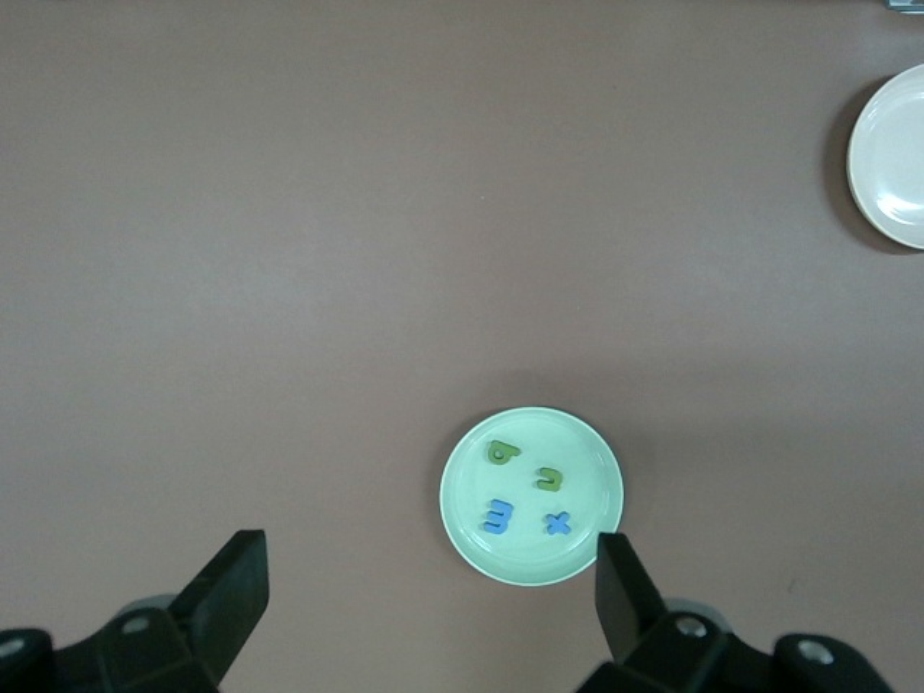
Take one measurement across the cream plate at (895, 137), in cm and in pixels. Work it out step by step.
Physical size ≈ 16.0 cm
Opposite edges: (885, 84), (885, 234)
Size in pixels = 234 - 84 = 150 px
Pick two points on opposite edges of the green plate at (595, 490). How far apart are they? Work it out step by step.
Physical size ≈ 20.0 cm
Opposite edges: (477, 568), (583, 422)
Size in pixels = √((583 - 477)² + (568 - 422)²) = 180 px
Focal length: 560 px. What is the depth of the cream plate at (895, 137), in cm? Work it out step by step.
Distance from the camera = focal length × physical size / size in pixels = 560 × 16.0 / 150 = 59.7 cm
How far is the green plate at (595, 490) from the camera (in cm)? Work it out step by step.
Distance from the camera = focal length × physical size / size in pixels = 560 × 20.0 / 180 = 62.2 cm
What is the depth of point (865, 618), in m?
0.650
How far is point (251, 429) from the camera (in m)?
0.625
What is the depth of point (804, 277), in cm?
62.7
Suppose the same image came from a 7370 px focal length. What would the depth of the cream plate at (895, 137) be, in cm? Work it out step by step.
Distance from the camera = focal length × physical size / size in pixels = 7370 × 16.0 / 150 = 786.1 cm
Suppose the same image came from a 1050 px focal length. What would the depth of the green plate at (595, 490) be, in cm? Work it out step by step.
Distance from the camera = focal length × physical size / size in pixels = 1050 × 20.0 / 180 = 116.7 cm
